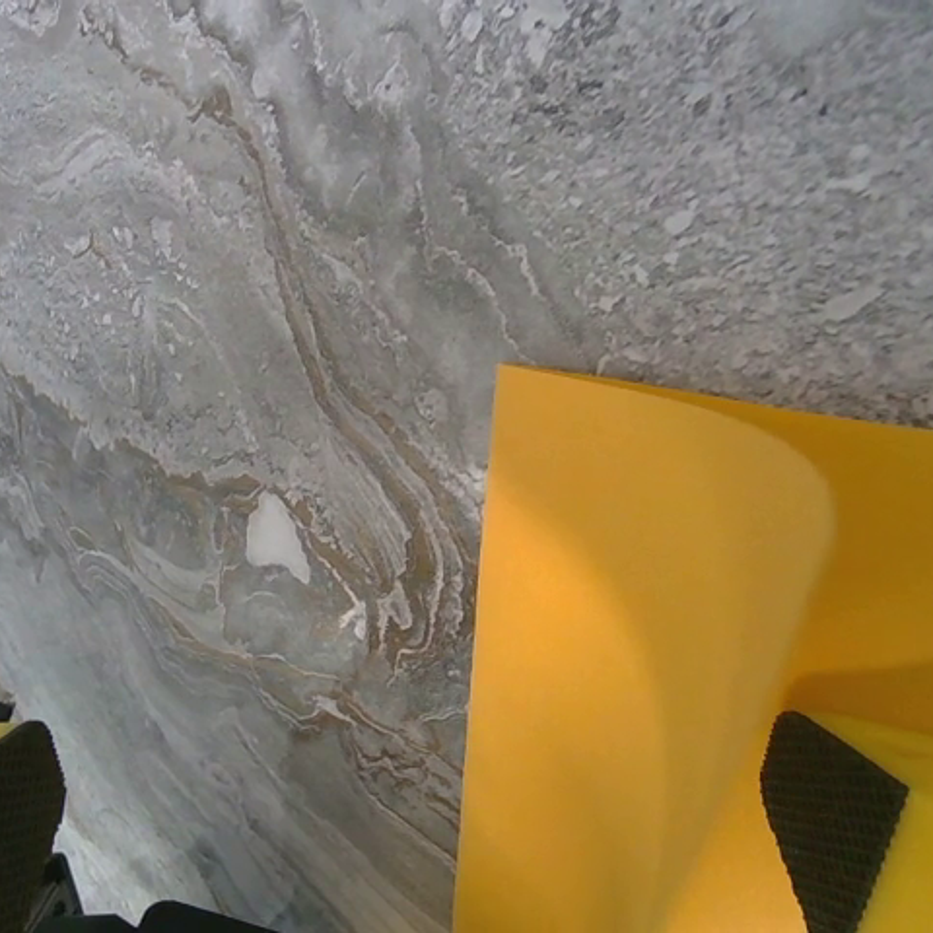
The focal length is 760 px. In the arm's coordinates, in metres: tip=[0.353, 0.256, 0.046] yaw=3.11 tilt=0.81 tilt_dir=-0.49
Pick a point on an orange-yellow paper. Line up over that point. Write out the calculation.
Orange-yellow paper: at (702, 564)
Going straight down, the gripper lands at: (552, 678)
Offset right in the picture ≈ 0.022 m
Offset up in the picture ≈ 0.022 m
Picture right, in the arm's axes = (cos(yaw), sin(yaw)) = (cos(3.11), sin(3.11)) = (-1.000, 0.032)
Picture up, in the arm's axes = (-sin(yaw), cos(yaw)) = (-0.032, -1.000)
Move = offset right × picture right + offset up × picture up = 0.022 × (-1.000, 0.032) + 0.022 × (-0.032, -1.000) = (-0.023, -0.021) m
Goal = tip + move = (0.353, 0.256) + (-0.023, -0.021) = (0.330, 0.235) m
Length of the move = √((-0.023)² + (-0.021)²) = 0.031 m
Lined up to begin with (within 0.02 m)? 0.031 ≥ 0.02, so no
